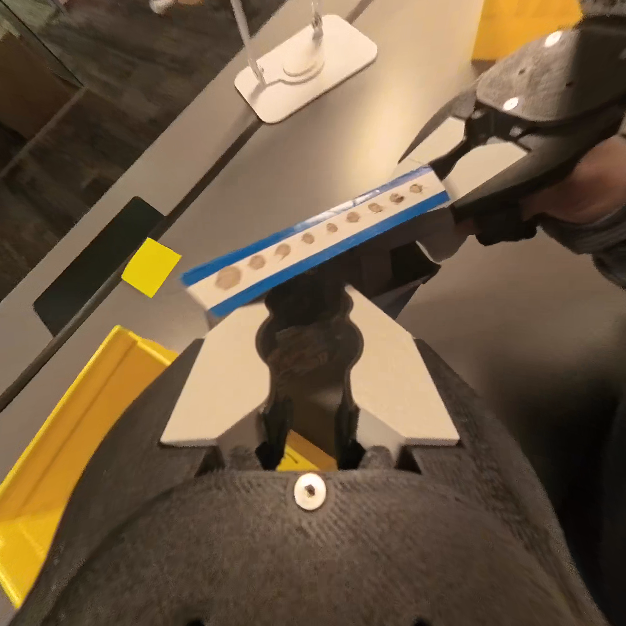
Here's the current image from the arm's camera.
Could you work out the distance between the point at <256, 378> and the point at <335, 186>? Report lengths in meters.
0.37 m
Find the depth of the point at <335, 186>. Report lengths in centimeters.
38 cm
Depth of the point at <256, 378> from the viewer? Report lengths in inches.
3 in
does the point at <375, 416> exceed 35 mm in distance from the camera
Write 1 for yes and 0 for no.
1
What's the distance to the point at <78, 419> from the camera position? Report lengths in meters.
0.26 m
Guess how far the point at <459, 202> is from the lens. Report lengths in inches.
6 in
